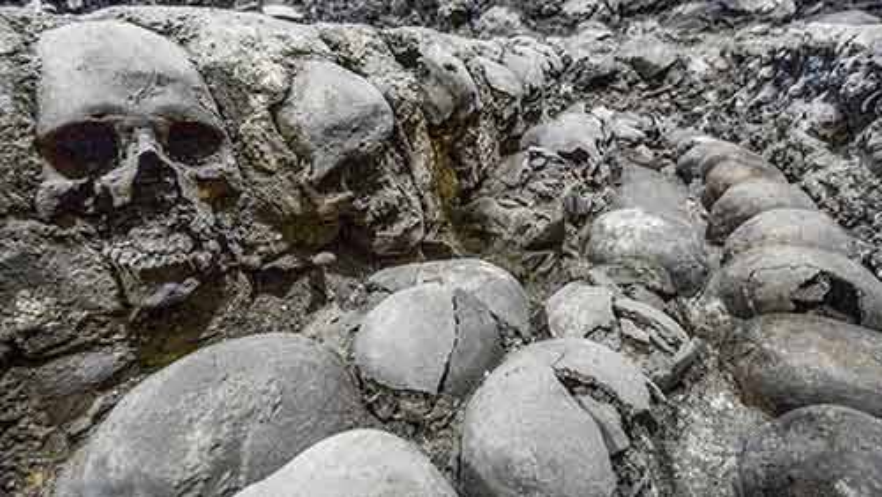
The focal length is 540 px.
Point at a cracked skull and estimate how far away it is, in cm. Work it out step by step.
Pixel: (133, 152)
Edges: (87, 25), (182, 293)
Size in the image = √((182 − 87)² + (293 − 25)²) = 284 px
Physical size ≈ 20.0 cm
Depth = focal length × physical size ÷ size in the image = 540 × 20.0 ÷ 284 = 38.0 cm
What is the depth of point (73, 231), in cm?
36.8
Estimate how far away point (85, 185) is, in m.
0.37
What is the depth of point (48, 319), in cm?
35.9
